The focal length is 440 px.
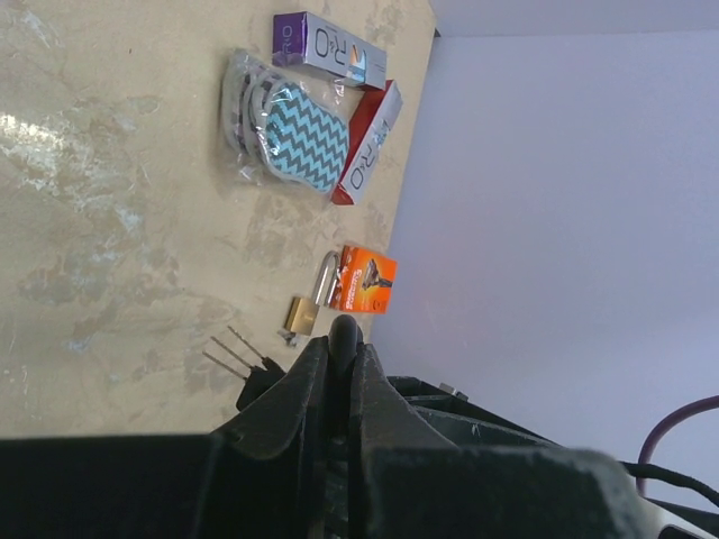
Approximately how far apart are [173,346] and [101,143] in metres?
0.190

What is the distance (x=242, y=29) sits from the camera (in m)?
0.401

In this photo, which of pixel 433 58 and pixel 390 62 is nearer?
pixel 390 62

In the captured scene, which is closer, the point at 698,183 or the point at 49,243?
the point at 49,243

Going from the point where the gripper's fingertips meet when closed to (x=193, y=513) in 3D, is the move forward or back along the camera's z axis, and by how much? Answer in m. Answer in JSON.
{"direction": "back", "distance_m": 0.105}

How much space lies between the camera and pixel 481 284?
801 mm

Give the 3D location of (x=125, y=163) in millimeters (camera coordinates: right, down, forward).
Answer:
(-183, -83, 329)

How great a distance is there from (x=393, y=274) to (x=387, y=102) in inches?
12.60

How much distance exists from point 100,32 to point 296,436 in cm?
33.4

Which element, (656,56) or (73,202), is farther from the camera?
(656,56)

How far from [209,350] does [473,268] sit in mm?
514

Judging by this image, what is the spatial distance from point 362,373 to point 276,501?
4.4 centimetres

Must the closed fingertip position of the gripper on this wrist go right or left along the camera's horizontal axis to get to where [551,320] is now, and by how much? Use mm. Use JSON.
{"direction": "right", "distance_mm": 324}

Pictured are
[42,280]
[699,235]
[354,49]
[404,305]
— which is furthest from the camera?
[404,305]

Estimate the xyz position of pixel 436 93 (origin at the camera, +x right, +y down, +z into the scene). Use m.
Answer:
(0.138, -0.354, 0.860)

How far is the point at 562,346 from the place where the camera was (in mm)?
738

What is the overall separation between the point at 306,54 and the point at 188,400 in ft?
1.195

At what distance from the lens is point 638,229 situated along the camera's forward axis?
2.305ft

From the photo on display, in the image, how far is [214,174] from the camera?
0.409m

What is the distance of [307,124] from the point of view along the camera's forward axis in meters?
0.425

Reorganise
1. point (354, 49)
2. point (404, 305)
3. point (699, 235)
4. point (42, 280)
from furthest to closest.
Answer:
point (404, 305) > point (699, 235) > point (354, 49) > point (42, 280)

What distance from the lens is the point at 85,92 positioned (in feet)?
0.962

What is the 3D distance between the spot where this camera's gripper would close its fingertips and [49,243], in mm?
256

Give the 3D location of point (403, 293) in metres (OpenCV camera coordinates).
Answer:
(0.073, 0.041, 0.862)

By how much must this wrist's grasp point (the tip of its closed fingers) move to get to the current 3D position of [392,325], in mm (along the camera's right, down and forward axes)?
(59, 78, 719)

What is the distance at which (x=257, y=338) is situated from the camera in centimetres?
52.3

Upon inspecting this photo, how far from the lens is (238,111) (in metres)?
0.387
